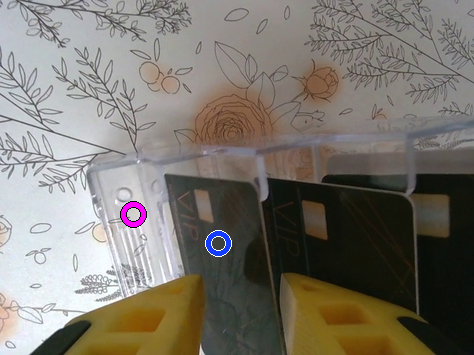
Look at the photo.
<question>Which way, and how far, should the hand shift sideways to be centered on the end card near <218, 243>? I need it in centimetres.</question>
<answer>0.8 to the left</answer>
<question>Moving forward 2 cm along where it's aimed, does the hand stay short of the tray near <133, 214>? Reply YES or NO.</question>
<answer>YES</answer>
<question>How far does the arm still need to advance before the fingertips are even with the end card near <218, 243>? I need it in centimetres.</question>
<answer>1.4</answer>
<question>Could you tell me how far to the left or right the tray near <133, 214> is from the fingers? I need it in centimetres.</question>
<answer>5.1 to the left</answer>
